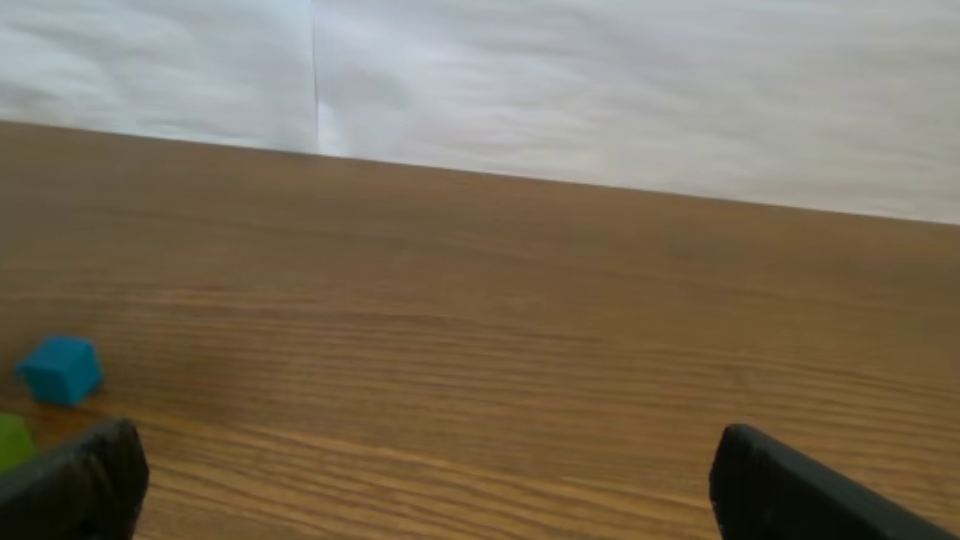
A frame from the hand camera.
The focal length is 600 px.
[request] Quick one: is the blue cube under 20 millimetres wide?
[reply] Nope.
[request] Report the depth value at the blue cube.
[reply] 321 millimetres.
